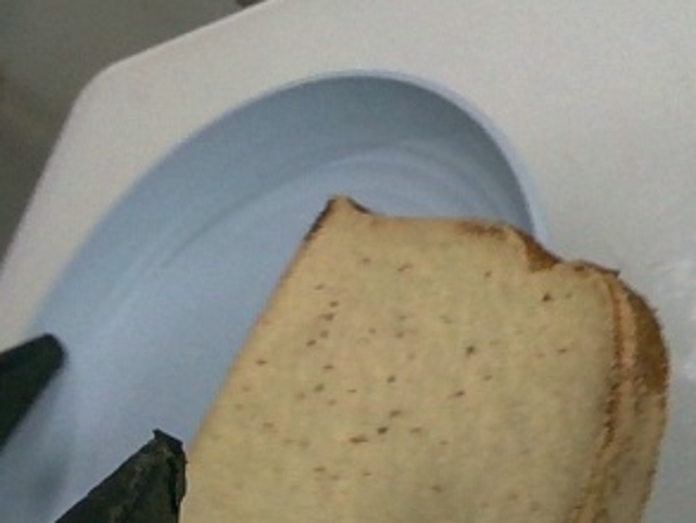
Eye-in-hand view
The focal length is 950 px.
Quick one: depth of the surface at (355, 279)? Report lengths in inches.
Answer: 9.4 in
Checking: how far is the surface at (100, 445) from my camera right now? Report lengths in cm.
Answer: 31.5 cm
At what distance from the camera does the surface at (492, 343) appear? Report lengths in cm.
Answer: 18.5 cm
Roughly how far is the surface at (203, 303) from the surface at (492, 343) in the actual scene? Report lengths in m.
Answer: 0.154 m
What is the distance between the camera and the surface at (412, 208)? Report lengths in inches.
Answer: 10.7 in
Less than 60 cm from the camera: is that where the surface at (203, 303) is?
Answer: yes
